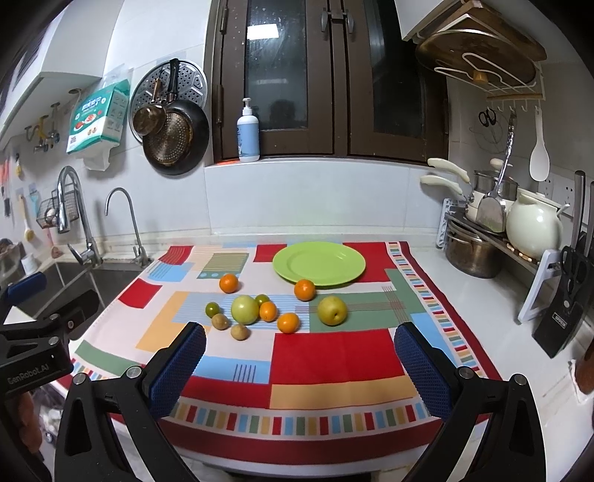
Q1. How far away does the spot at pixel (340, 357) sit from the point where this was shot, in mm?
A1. 304

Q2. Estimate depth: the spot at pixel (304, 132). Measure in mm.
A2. 594

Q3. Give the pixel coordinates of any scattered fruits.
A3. (245, 310)

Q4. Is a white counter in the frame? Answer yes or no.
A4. yes

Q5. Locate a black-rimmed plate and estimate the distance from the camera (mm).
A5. no black-rimmed plate in this image

